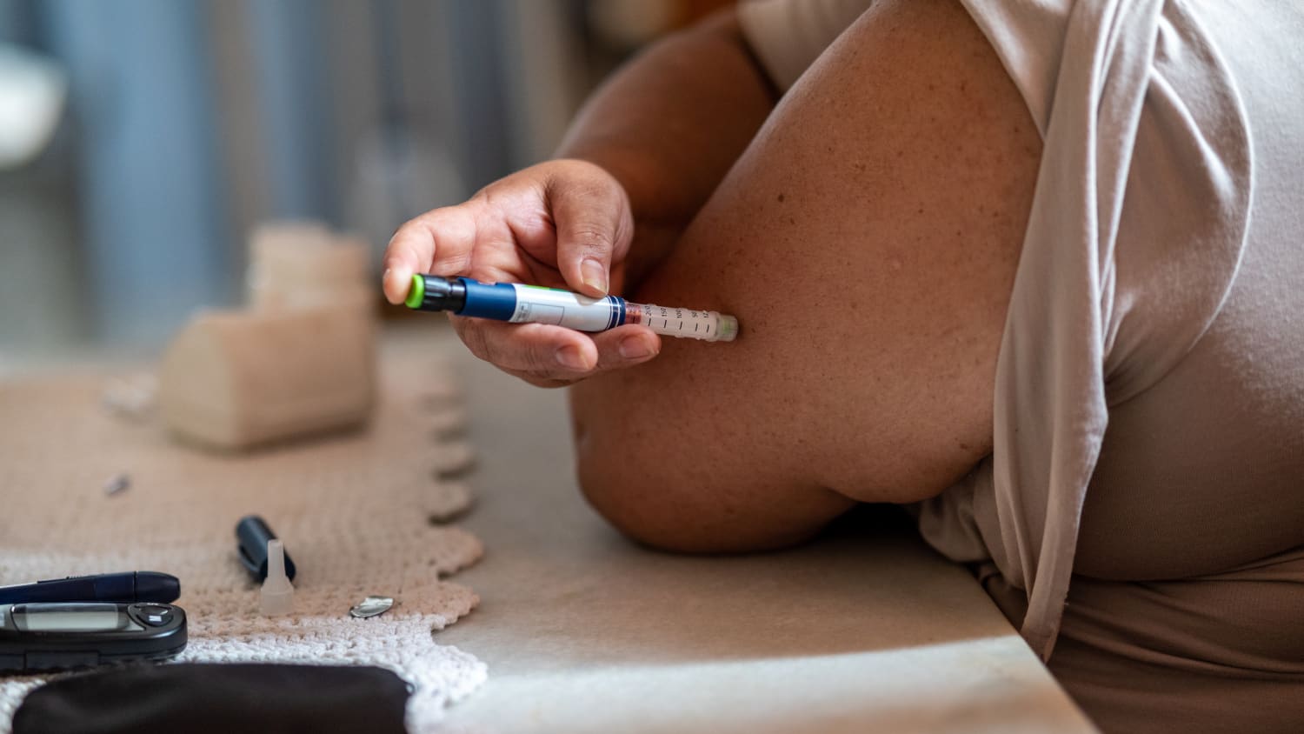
Input: Figure out the length of the small white plastic cap near (276, 583).
Output: Probably 3.2 centimetres.
Input: How wide should I open the fingers to get around the small white plastic cap near (276, 583)?
Output: It's about 1.3 centimetres across.
